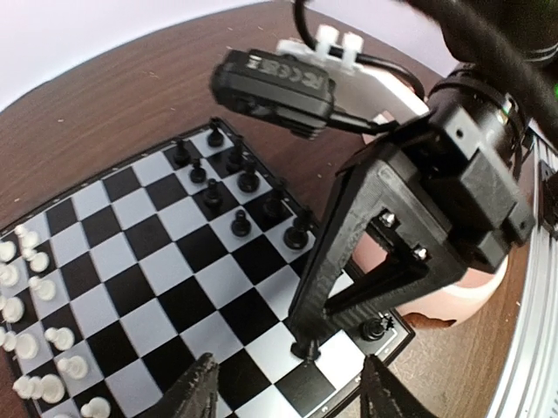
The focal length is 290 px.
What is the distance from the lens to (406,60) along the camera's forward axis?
520mm

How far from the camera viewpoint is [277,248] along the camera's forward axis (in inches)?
8.87

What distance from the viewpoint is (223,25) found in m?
0.472

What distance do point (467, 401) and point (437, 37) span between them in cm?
64.8

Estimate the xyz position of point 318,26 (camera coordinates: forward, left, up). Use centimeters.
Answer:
(53.4, -6.7, 40.7)

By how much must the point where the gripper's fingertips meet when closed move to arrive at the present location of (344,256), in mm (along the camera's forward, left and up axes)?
(22, -22, 37)

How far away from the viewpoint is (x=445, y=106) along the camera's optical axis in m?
0.089

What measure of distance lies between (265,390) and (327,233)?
0.120 meters

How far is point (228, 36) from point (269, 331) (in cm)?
48.2

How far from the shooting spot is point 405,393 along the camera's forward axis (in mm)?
65

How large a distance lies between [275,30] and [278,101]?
487mm

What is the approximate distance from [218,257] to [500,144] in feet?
0.636

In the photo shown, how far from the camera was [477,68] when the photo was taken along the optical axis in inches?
4.72

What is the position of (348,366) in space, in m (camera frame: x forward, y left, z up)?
(0.186, -0.043, -0.105)

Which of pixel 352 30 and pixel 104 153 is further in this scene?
pixel 352 30

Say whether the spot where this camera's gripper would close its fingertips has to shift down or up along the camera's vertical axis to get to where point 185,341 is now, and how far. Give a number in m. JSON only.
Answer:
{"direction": "down", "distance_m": 0.030}

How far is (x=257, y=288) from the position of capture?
206mm

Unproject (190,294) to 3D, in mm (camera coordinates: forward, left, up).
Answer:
(194, 68, -54)

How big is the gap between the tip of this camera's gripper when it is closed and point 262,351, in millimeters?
98

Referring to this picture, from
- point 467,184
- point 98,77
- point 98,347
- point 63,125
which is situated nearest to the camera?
point 467,184

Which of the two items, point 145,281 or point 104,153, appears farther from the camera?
point 104,153

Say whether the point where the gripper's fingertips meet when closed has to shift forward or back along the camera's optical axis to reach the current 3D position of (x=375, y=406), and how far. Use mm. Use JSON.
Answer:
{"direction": "back", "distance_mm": 18}

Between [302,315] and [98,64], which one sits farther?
[98,64]

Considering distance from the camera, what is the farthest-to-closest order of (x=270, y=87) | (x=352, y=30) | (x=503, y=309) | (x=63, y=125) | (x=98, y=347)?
(x=352, y=30)
(x=63, y=125)
(x=503, y=309)
(x=98, y=347)
(x=270, y=87)

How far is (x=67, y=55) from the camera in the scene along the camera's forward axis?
1.134 feet

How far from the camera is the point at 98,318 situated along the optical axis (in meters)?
0.171

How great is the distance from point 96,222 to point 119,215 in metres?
0.021
